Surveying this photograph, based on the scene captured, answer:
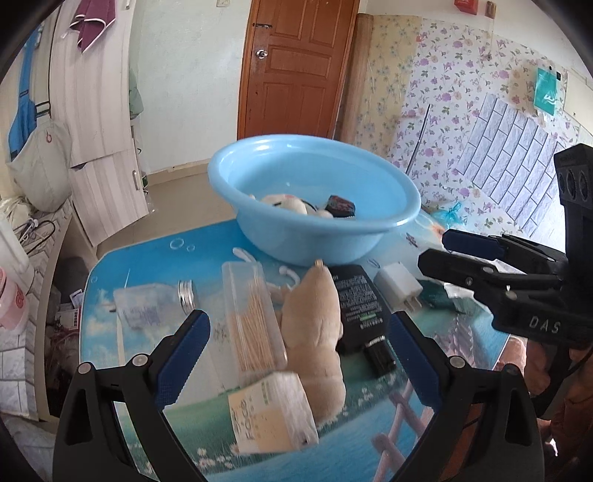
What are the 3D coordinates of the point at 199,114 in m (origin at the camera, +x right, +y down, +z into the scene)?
(-0.648, -0.879, 1.206)

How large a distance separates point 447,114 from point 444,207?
62.6 centimetres

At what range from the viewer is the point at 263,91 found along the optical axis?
131.2 centimetres

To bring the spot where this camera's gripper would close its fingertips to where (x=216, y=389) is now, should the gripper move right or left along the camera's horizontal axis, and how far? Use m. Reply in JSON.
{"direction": "left", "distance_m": 0.064}

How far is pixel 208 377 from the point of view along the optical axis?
152 mm

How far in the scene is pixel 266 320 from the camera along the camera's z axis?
5.45 inches

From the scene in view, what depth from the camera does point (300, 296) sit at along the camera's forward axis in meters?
0.159

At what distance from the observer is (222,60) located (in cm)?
101.5

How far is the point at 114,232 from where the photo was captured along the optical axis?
0.801 meters

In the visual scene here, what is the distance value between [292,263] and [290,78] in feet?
5.424

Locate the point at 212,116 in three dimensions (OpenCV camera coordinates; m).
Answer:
(-0.576, -0.885, 1.269)

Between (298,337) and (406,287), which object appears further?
(406,287)

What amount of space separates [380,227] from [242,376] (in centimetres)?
14.5

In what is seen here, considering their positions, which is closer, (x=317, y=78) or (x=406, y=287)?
(x=406, y=287)

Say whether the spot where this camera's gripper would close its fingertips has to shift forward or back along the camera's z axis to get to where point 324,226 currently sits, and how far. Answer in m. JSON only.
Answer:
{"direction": "forward", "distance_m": 0.031}

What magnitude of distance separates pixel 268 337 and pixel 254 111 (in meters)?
1.654

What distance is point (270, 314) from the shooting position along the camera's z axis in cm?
14.3

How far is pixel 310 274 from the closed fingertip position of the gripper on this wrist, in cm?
4.4

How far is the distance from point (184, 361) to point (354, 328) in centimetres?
14.0

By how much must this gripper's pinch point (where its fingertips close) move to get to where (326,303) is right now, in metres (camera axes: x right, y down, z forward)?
(0.020, 0.004, 0.025)

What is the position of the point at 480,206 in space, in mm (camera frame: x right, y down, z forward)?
(1110, -256, 1042)

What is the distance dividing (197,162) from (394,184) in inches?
60.31

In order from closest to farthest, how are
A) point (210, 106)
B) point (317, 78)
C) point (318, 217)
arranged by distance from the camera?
1. point (318, 217)
2. point (210, 106)
3. point (317, 78)

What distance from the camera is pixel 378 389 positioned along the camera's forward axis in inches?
6.24

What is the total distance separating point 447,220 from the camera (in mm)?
1105

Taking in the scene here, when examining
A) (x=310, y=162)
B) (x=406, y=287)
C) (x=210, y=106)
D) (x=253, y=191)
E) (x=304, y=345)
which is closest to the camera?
(x=304, y=345)

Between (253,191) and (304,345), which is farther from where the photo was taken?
(253,191)
